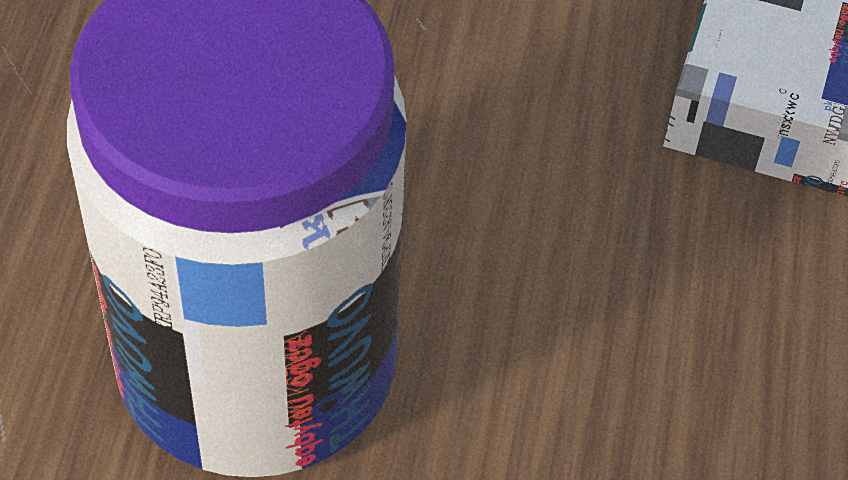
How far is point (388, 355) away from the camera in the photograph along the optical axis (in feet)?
1.507

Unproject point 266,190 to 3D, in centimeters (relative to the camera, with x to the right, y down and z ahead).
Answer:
(-3.1, -1.0, 36.9)

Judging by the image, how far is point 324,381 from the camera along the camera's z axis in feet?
1.421

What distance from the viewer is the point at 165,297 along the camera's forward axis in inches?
15.67

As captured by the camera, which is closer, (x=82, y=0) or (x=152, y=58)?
(x=152, y=58)

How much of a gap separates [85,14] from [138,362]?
0.504 ft

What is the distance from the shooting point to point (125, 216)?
384 mm

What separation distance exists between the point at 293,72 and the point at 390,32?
169 mm

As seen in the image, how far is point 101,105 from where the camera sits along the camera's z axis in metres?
0.378

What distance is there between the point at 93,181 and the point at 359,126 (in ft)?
0.190

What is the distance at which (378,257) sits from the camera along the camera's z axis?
0.411 meters

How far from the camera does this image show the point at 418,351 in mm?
491

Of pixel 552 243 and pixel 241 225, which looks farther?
pixel 552 243

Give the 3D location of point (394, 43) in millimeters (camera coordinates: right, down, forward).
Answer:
(-9, -58, 548)

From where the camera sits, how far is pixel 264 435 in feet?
1.460

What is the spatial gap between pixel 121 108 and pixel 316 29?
0.044 m

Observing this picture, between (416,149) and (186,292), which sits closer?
(186,292)
